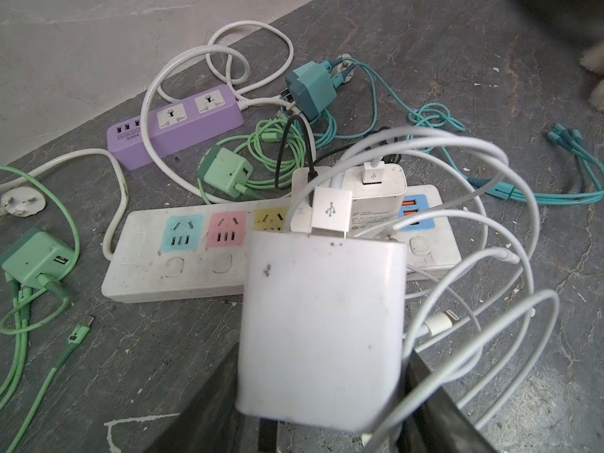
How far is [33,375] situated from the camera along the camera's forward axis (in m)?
0.235

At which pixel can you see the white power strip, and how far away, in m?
(178, 259), 0.230 m

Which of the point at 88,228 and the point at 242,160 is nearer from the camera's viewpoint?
the point at 242,160

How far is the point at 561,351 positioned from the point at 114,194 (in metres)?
0.460

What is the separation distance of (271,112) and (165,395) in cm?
31.3

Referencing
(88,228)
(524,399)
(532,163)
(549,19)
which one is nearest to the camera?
(524,399)

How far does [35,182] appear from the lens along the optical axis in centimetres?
29.0

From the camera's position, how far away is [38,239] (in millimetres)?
269

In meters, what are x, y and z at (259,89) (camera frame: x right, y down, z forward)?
(-0.062, -0.195, 0.382)

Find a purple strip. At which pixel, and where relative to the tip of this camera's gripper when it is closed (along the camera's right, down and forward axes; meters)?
[178, 117], offset (-0.159, -0.174, 0.228)

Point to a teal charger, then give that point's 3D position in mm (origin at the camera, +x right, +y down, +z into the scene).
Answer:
[311, 92], at (12, -146, 288)

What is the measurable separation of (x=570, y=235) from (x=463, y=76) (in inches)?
9.53

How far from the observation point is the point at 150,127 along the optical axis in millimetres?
322

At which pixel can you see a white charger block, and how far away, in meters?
[321, 325], 0.074 meters

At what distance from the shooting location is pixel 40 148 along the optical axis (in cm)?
38.0

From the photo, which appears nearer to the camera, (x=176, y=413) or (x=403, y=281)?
(x=403, y=281)

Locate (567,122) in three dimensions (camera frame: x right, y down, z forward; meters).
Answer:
(0.322, -0.117, 0.276)

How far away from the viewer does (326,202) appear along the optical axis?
8.6 centimetres

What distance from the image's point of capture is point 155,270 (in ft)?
0.751

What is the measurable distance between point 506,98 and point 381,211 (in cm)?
28.9

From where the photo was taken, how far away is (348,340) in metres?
0.072
